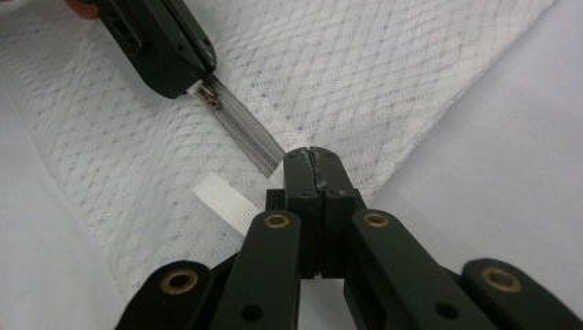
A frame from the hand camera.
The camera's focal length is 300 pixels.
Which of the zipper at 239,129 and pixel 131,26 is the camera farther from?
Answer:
the zipper at 239,129
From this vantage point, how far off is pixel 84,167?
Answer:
13.3 cm
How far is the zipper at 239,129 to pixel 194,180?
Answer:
2.8 cm
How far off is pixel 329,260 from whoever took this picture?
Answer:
7.6 cm
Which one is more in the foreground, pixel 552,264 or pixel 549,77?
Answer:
pixel 552,264
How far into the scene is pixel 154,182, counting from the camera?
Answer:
12.3 cm
